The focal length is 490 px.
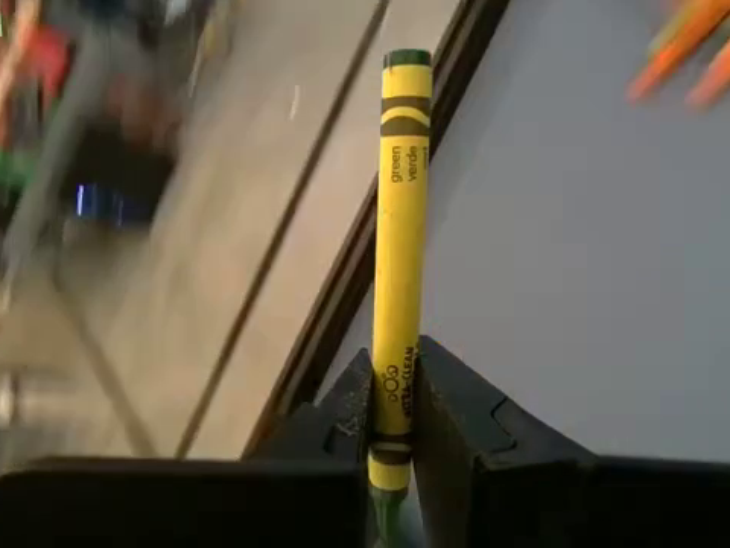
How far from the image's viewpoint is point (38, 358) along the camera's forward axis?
3174mm

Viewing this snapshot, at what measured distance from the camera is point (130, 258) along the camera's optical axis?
8.708ft

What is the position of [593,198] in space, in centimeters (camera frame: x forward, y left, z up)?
(23.4, -10.4, 3.4)

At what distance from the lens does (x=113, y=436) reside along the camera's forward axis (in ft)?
7.26

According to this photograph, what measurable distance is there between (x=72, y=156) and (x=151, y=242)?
738 mm

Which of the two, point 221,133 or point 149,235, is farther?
point 149,235

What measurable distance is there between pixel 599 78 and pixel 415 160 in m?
0.21

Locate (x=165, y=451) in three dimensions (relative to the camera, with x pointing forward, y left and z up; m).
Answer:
(1.903, 0.806, -0.713)

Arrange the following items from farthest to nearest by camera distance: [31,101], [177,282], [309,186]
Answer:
[31,101], [177,282], [309,186]

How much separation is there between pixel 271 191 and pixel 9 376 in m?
2.41

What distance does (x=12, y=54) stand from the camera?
238.2cm

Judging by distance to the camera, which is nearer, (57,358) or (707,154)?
(707,154)

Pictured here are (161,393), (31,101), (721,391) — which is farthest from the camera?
(31,101)

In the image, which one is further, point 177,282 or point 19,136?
point 19,136

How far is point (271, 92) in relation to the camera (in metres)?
2.11

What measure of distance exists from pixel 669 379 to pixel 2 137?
325.2 cm

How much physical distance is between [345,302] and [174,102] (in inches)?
113.59

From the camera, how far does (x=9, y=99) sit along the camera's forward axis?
2.47m

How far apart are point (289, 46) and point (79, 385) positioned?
6.994 ft

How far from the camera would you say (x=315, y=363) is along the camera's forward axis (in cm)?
30.2

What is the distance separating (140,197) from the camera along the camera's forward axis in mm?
2614

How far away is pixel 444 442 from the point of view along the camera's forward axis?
68 mm

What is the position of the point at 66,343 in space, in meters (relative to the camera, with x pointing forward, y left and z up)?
(2.932, 1.884, -0.436)
